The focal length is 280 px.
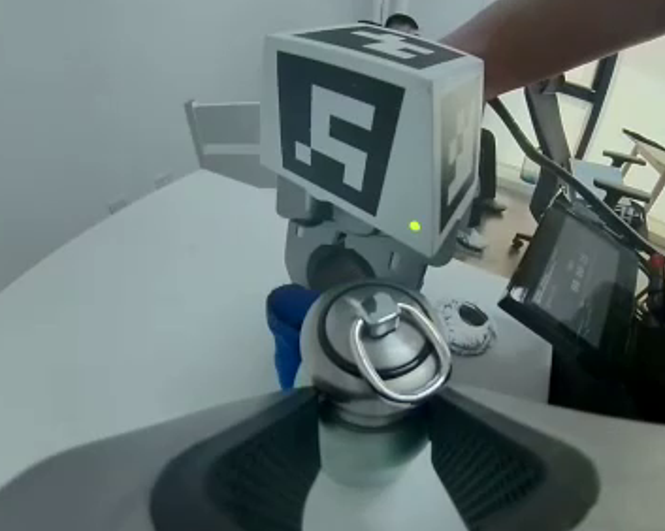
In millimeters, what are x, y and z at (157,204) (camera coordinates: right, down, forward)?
(-282, -93, 419)

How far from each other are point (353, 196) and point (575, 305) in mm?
158

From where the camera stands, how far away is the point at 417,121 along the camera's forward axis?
0.072 m

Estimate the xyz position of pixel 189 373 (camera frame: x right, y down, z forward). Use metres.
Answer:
(-0.121, 0.092, 0.226)

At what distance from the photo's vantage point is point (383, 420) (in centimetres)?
10.5

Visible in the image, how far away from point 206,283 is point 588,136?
2.652 m

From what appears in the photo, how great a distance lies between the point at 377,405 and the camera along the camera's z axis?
0.334 ft

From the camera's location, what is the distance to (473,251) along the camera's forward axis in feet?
5.200

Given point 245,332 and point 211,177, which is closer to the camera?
point 245,332

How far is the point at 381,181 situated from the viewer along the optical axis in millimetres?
94

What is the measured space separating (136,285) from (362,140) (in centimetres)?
32.1

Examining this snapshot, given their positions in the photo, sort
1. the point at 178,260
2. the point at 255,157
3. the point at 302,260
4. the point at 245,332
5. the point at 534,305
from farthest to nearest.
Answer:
the point at 255,157 > the point at 178,260 > the point at 245,332 > the point at 302,260 > the point at 534,305

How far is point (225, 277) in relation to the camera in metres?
0.306

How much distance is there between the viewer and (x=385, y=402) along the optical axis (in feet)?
0.331

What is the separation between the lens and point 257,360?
0.774 ft

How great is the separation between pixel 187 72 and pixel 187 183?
3.656 ft

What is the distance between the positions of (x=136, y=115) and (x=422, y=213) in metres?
1.452

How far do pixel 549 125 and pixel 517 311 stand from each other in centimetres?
128.8

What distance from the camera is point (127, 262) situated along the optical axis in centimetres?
32.3

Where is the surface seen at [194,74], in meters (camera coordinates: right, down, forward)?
(-0.696, -0.912, 1.165)

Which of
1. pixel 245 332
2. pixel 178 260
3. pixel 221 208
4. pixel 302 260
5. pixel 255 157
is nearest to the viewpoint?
pixel 302 260

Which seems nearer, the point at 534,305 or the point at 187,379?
the point at 534,305

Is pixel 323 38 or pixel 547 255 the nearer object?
pixel 323 38
